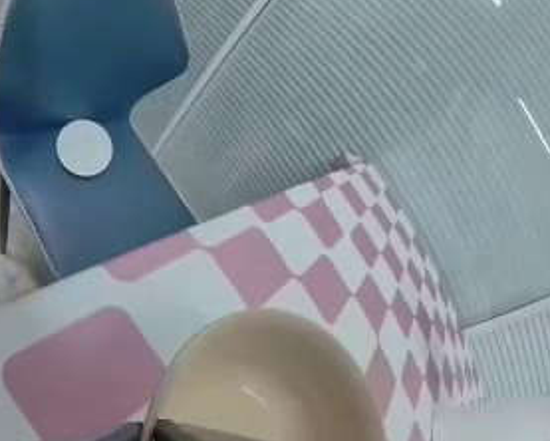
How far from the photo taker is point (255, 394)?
13.9 cm

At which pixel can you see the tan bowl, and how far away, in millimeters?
(273, 388), 143 millimeters

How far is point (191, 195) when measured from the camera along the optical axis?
49.08 inches

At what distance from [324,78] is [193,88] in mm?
485

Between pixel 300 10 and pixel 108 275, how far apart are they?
3.284ft

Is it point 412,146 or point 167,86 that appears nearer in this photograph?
point 412,146

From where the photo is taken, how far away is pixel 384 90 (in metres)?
0.86

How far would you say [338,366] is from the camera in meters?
0.15

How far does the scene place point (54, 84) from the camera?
47.5cm

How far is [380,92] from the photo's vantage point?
2.851 feet

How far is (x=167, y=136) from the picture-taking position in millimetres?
1224

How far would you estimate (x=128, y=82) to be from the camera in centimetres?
64.8

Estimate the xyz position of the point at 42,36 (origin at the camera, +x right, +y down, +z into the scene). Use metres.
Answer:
(-0.355, -0.342, 0.385)

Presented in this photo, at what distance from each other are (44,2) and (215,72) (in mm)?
732

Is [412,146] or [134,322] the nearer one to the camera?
[134,322]

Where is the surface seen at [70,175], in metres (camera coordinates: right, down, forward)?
(-0.415, -0.112, 0.538)

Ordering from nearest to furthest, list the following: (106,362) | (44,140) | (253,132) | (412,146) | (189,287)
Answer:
(106,362), (189,287), (44,140), (412,146), (253,132)

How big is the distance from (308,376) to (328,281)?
0.776 ft
